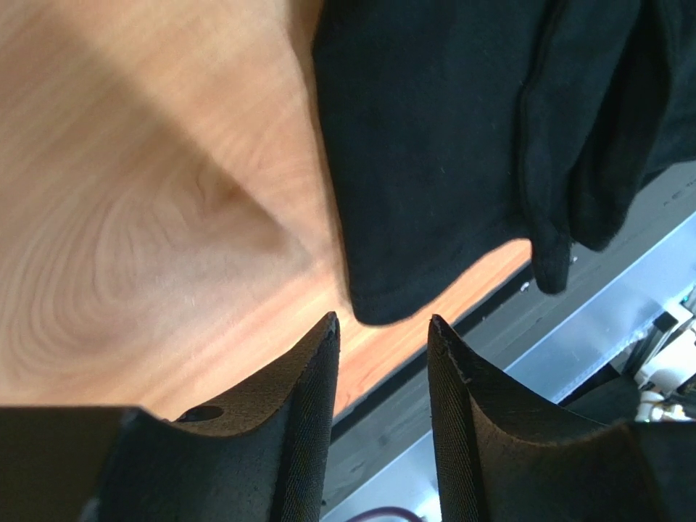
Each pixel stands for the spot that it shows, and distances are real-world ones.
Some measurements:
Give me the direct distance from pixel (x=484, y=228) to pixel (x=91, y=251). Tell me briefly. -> About 13.7 centimeters.
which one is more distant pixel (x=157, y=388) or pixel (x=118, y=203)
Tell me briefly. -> Pixel (x=157, y=388) is deeper.
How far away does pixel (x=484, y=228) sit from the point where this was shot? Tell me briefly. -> 18.7 centimeters, roughly.
